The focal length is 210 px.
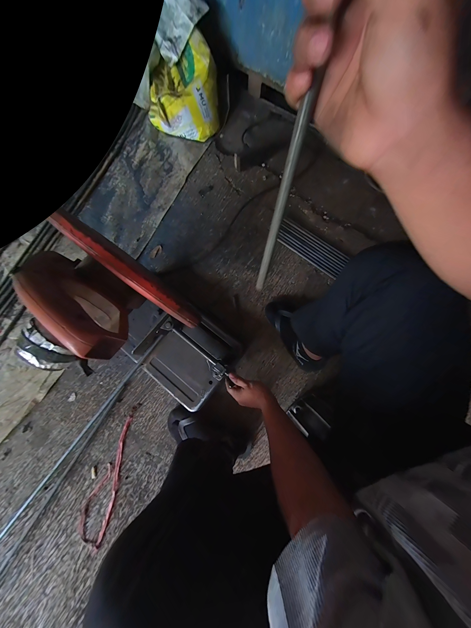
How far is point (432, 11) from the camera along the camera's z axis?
97 millimetres

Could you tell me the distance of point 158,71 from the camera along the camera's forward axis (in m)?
0.891

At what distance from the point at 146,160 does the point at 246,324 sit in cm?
86.8

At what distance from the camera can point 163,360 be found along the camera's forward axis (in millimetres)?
655

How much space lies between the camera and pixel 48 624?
57.0 centimetres

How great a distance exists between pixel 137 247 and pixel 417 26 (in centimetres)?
87.9

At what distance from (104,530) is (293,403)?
68.6cm

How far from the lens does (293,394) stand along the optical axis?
0.676 meters

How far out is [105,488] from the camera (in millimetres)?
644

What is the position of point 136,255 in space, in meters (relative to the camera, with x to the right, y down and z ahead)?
(-0.390, -0.230, 0.811)

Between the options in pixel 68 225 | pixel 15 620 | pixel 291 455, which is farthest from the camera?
pixel 15 620

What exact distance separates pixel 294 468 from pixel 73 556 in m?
0.797

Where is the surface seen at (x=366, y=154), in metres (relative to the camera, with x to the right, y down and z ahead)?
(0.097, -0.118, 0.152)

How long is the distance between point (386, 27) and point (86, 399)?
0.948m

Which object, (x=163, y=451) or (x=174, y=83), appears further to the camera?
(x=174, y=83)

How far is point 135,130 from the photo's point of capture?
965 millimetres

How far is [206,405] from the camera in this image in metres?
0.631

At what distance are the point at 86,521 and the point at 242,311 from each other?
80.6 centimetres

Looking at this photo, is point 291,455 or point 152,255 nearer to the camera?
point 291,455

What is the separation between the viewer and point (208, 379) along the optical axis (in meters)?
0.639

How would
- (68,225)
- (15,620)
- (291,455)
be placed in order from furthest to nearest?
(15,620)
(291,455)
(68,225)

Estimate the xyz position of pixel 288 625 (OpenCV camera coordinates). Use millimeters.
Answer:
(45, 266, 175)

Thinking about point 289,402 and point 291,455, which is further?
point 289,402
